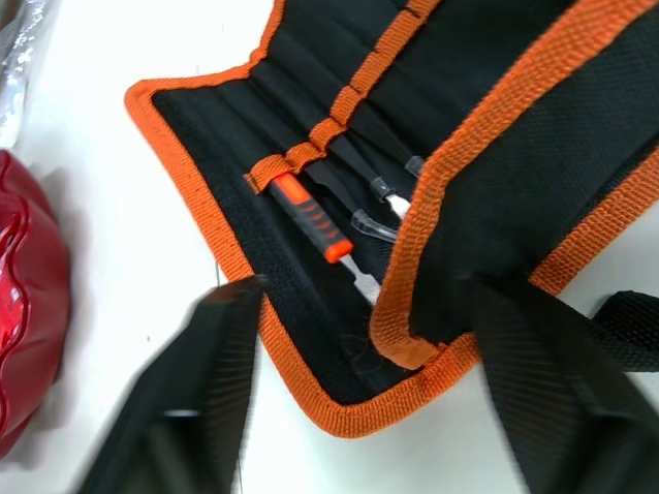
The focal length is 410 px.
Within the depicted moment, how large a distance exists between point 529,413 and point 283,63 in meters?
0.15

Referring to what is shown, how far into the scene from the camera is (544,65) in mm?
68

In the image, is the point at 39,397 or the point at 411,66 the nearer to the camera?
the point at 411,66

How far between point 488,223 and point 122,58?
0.942ft

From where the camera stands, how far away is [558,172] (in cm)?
8.0

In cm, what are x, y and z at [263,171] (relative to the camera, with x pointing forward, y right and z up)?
(14.2, -2.3, 2.6)

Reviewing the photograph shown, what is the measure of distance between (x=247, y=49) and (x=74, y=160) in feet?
0.59

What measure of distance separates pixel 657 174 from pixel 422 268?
5.4cm

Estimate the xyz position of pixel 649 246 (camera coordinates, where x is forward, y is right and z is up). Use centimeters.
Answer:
(9.5, 7.6, 0.0)

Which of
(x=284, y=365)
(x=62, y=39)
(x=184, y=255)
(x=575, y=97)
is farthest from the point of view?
(x=62, y=39)

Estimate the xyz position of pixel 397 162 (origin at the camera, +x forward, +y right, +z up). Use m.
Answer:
(0.127, 0.021, 0.026)

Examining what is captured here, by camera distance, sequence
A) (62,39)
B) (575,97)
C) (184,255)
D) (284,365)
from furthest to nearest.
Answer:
(62,39)
(184,255)
(284,365)
(575,97)

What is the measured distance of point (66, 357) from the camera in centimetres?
26.3

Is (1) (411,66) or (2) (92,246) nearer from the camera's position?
(1) (411,66)

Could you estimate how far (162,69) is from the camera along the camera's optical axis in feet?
0.80

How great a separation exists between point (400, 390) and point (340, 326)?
0.03m

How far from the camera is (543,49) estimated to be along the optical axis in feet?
0.22

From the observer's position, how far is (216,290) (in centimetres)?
8.9

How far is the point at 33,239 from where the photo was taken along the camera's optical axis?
223 mm

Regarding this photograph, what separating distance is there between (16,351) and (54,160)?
17.8cm

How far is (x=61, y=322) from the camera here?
23.6 centimetres

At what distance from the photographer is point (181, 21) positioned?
9.42 inches
